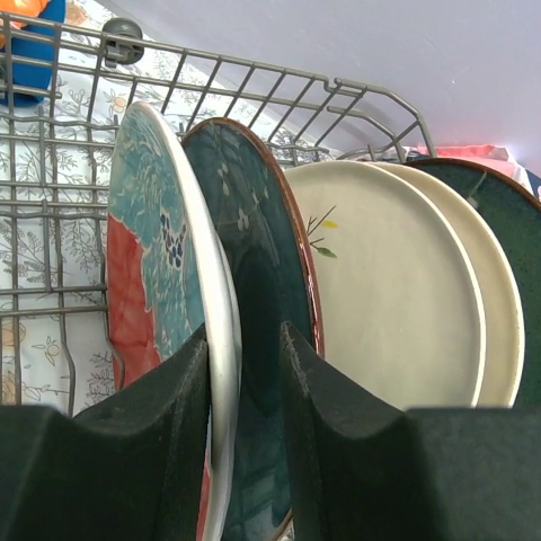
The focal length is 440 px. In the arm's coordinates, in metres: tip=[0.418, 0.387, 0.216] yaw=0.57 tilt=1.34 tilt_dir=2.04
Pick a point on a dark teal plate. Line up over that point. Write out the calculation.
Dark teal plate: at (250, 225)
Going straight down, the gripper lands at: (141, 411)
Offset right in the picture ~ 0.006 m
Offset up in the picture ~ 0.050 m
Picture right, in the arm's axes = (cos(yaw), sin(yaw)) = (cos(0.57), sin(0.57)) = (0.842, 0.540)
Picture up, in the arm's axes = (-sin(yaw), cos(yaw)) = (-0.540, 0.842)
Move = offset right * picture right + offset up * picture up = 0.006 * (0.842, 0.540) + 0.050 * (-0.540, 0.842) = (-0.022, 0.045) m
New position = tip + move = (0.418, 0.387) + (-0.022, 0.045) = (0.396, 0.432) m
Length of the move = sqrt((-0.022)**2 + 0.045**2) = 0.050 m
Lined up to begin with (within 0.02 m)? 0.050 >= 0.02, so no
